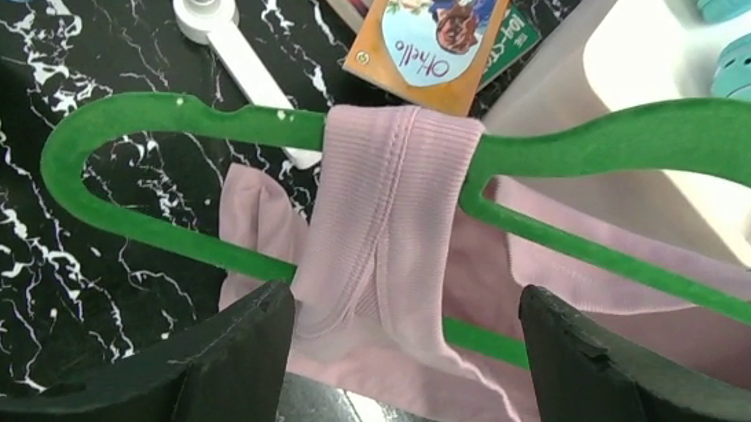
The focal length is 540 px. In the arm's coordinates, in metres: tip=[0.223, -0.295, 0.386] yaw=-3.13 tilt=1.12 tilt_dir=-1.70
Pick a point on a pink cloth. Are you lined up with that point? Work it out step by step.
Pink cloth: at (392, 259)
Spot straight below the gripper: (385, 301)
Gap right in the picture ≈ 0.000 m
Gap up in the picture ≈ 0.013 m
Picture right, in the arm's axes = (cos(yaw), sin(yaw)) = (cos(-3.13), sin(-3.13)) = (-1.000, -0.012)
Picture up, in the arm's axes = (-sin(yaw), cos(yaw)) = (0.012, -1.000)
Move = gap right × picture right + gap up × picture up = 0.000 × (-1.000, -0.012) + 0.013 × (0.012, -1.000) = (0.000, -0.013) m
New position = tip + move = (0.223, -0.295) + (0.000, -0.013) = (0.223, -0.308) m
Length of the move = √(0.000² + (-0.013)²) = 0.013 m
Lined up (within 0.02 m)? 0.013 < 0.02, so yes
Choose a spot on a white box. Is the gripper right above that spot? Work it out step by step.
White box: at (637, 46)
Spot straight below the gripper: (385, 301)
Gap right in the picture ≈ 0.197 m
Gap up in the picture ≈ 0.190 m
Picture right, in the arm's axes = (cos(yaw), sin(yaw)) = (cos(-3.13), sin(-3.13)) = (-1.000, -0.012)
Picture up, in the arm's axes = (-sin(yaw), cos(yaw)) = (0.012, -1.000)
Move = gap right × picture right + gap up × picture up = 0.197 × (-1.000, -0.012) + 0.190 × (0.012, -1.000) = (-0.195, -0.192) m
New position = tip + move = (0.223, -0.295) + (-0.195, -0.192) = (0.028, -0.487) m
Length of the move = √((-0.195)² + (-0.192)²) = 0.274 m
Lined up (within 0.02 m)? 0.274 ≥ 0.02, so no
